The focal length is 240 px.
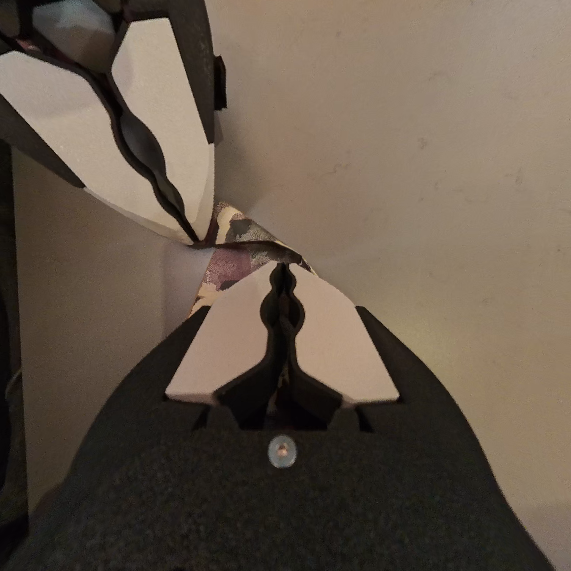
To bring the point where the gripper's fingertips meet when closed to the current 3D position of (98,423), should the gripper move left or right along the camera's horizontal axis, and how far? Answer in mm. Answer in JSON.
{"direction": "left", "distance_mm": 43}

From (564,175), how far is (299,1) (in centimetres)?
20.1

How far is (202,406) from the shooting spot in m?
0.061

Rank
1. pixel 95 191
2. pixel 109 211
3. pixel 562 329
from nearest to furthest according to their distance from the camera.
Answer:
pixel 95 191 < pixel 562 329 < pixel 109 211

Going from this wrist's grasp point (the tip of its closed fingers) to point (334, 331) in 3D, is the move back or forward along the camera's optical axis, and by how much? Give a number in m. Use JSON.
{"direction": "back", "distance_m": 0.060}

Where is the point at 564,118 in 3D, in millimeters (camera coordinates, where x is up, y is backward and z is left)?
(98, -141, -164)

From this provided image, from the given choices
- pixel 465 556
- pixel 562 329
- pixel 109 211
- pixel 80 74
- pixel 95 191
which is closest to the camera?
pixel 465 556

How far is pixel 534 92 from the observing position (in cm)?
14.4

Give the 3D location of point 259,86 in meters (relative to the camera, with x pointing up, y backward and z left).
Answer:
(0.133, -0.161, 0.018)

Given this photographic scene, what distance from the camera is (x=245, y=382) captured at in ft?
0.217

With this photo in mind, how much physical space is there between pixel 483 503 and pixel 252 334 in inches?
2.59

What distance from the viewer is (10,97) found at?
0.267 feet

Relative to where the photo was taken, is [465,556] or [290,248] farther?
[290,248]

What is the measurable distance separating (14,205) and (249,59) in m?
0.192

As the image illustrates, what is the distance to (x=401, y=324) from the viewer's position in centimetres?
13.8

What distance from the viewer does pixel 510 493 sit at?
0.409ft

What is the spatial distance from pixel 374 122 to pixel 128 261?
0.182 meters

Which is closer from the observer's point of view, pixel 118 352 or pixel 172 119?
pixel 172 119

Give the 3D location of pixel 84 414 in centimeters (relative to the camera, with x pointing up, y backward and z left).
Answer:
(-8.0, -14.8, 12.5)

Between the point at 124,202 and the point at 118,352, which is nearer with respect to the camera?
the point at 124,202

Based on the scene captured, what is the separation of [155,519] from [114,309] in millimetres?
145

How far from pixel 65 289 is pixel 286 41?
222 mm

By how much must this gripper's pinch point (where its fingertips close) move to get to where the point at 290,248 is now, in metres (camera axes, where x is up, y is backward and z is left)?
(0.012, -0.005, -0.004)

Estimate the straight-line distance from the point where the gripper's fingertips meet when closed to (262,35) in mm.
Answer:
162

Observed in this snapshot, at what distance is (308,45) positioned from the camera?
0.160 meters

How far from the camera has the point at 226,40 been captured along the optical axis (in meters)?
0.166

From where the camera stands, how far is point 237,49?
0.540ft
